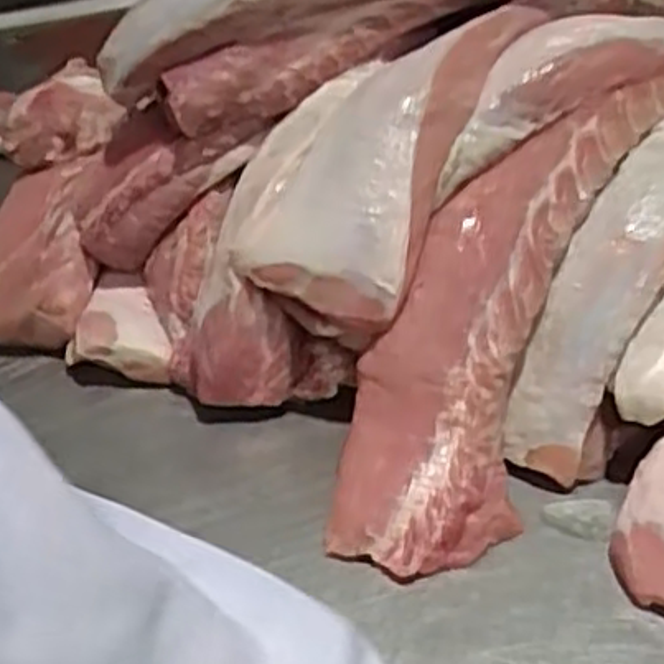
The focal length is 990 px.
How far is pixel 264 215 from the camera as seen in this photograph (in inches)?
32.73

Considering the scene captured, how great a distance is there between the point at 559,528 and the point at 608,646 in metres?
0.107

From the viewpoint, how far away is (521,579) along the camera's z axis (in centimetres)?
69.7

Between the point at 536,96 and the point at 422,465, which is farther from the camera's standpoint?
the point at 536,96

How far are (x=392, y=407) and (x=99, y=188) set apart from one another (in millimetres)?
388

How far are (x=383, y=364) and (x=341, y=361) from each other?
0.229 ft

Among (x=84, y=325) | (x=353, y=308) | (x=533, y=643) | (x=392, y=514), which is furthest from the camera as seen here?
(x=84, y=325)

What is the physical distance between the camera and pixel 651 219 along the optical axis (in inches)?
29.64

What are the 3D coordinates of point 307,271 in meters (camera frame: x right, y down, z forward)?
(-0.020, -0.049, 0.787)

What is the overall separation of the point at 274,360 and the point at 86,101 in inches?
15.22

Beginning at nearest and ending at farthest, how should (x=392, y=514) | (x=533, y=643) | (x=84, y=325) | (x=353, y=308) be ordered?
(x=533, y=643), (x=392, y=514), (x=353, y=308), (x=84, y=325)

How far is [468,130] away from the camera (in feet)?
2.701

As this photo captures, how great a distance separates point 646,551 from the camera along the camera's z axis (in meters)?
0.658

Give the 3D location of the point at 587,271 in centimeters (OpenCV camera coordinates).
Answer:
(19.8, -4.7, 76.5)

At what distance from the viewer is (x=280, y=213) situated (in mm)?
818

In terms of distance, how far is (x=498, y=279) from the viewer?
2.505 ft

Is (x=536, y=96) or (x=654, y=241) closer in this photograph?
(x=654, y=241)

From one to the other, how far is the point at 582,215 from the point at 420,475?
0.241 metres

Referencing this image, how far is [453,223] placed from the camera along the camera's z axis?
0.794 metres

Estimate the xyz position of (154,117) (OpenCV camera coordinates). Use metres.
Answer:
(-0.170, -0.205, 0.945)

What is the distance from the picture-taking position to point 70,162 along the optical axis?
101.4 centimetres

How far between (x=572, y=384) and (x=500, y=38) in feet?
1.089

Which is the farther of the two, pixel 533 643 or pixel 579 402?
pixel 579 402
